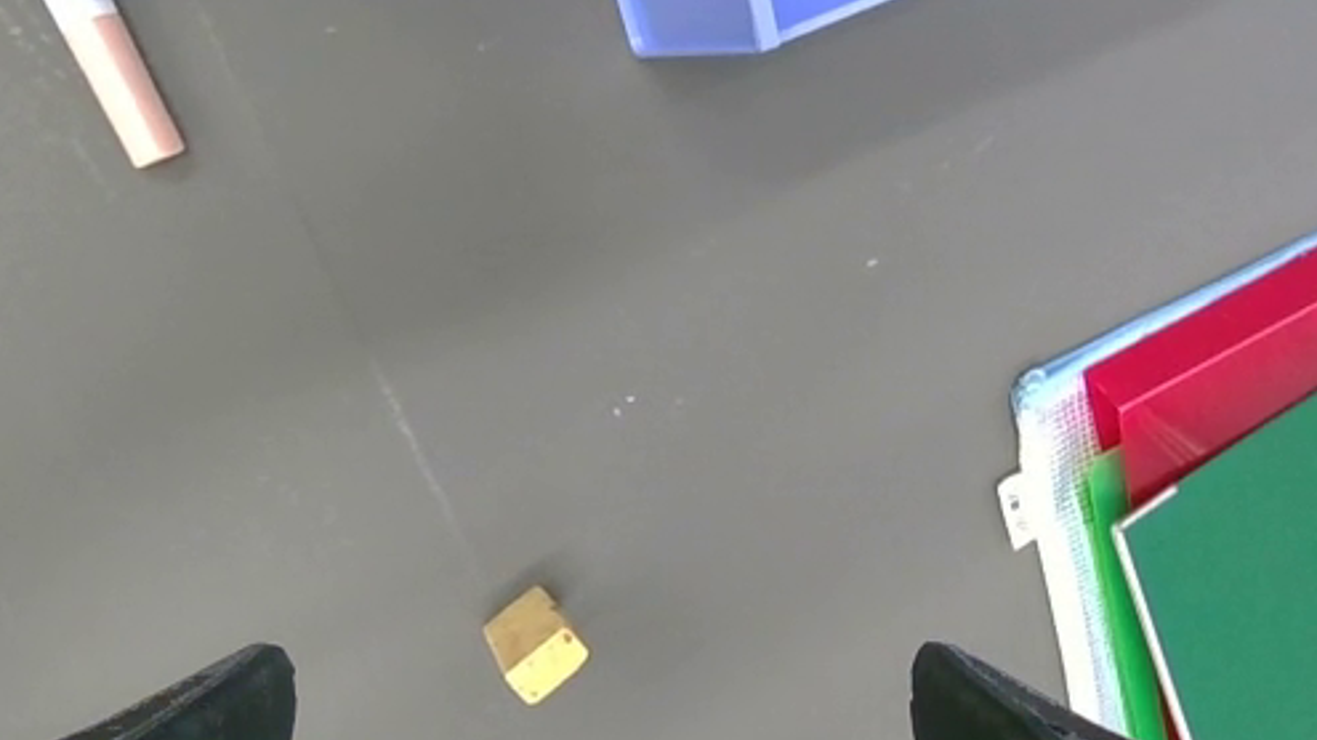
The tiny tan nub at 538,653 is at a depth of twenty-eight centimetres.
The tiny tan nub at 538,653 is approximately two centimetres in width.
